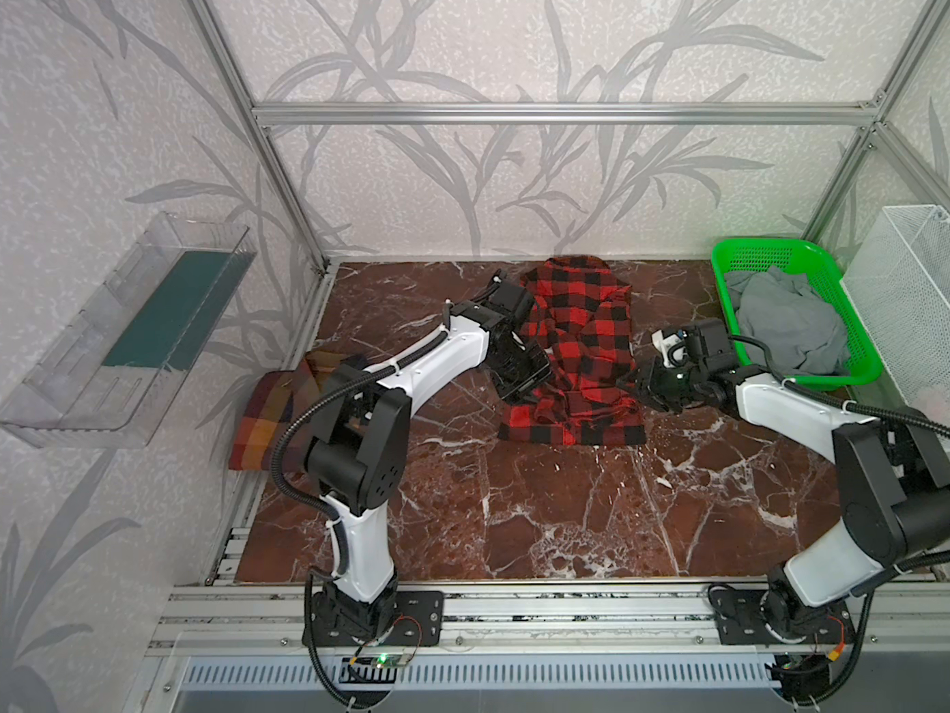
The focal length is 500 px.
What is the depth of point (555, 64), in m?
0.927
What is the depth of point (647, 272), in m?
1.241
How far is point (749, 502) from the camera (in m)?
0.872
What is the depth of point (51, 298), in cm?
59.6
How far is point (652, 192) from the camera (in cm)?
115.6
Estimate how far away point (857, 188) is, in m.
1.074
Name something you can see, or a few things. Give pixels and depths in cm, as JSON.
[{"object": "aluminium base rail", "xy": [456, 620], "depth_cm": 77.1}, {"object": "aluminium frame crossbar", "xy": [268, 117], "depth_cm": 96.0}, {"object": "grey shirt in basket", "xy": [786, 320], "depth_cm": 106.4}]
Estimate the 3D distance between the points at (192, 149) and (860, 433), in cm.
103.2
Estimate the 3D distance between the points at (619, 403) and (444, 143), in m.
0.636
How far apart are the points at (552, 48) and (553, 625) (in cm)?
95.8
